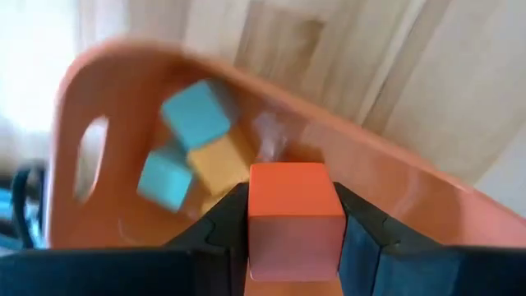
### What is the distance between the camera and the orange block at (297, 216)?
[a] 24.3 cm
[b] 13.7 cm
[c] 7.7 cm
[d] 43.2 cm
c

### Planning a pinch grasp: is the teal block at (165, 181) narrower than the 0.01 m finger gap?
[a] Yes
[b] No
b

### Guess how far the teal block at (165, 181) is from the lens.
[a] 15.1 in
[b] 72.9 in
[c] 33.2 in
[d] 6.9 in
d

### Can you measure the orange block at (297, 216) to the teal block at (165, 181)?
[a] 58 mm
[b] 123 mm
b

